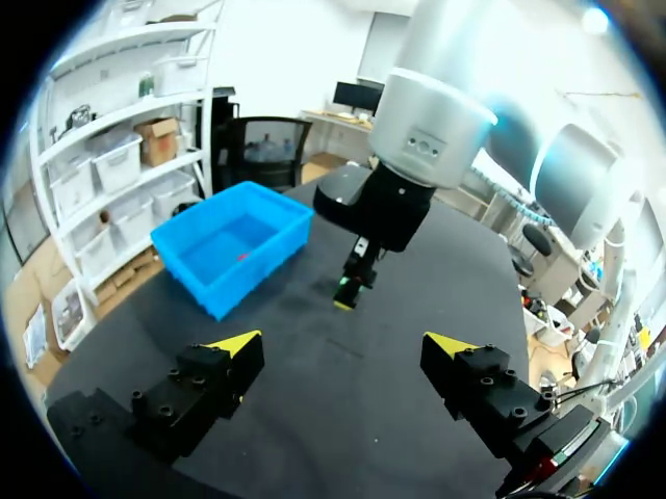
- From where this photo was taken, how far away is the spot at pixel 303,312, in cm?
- Somewhere near 29.5 cm.
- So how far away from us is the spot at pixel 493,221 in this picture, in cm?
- That's 251.3 cm.
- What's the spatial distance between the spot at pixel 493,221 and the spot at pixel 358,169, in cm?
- Just about 268.4 cm.
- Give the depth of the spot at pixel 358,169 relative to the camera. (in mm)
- Close to 783 mm.
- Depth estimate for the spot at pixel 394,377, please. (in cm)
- Roughly 24.8 cm from the viewpoint.
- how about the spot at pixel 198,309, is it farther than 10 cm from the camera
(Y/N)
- Y
